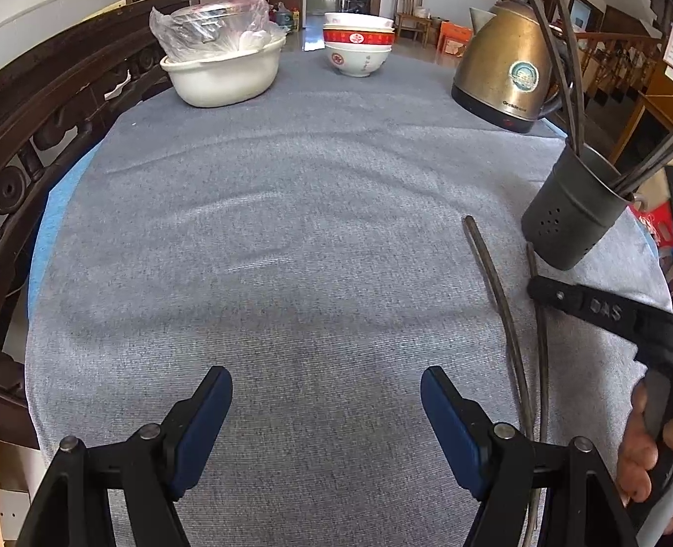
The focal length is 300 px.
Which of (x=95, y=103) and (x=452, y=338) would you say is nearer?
(x=452, y=338)

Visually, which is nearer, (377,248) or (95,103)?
(377,248)

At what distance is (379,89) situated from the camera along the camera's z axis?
403mm

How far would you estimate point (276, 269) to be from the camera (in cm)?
20.4

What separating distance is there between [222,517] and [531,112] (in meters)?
0.583

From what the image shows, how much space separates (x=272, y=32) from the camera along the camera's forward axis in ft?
1.030

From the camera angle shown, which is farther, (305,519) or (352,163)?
(352,163)

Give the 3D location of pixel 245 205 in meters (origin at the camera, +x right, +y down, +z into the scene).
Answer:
(-0.075, -0.057, 0.239)

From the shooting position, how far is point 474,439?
67mm

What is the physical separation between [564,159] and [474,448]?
233mm

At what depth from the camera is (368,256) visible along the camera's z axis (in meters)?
0.216

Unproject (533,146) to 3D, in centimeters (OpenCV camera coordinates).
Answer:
(30.4, -19.9, 36.4)

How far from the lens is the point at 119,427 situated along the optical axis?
0.129 m

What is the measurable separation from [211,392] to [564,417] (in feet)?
0.737

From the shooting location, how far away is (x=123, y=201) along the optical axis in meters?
0.239

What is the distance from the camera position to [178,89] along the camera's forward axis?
1.065 feet

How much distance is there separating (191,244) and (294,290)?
9.2cm

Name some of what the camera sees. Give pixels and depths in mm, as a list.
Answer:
- plastic-wrapped steel bowl (220,75): 303 mm
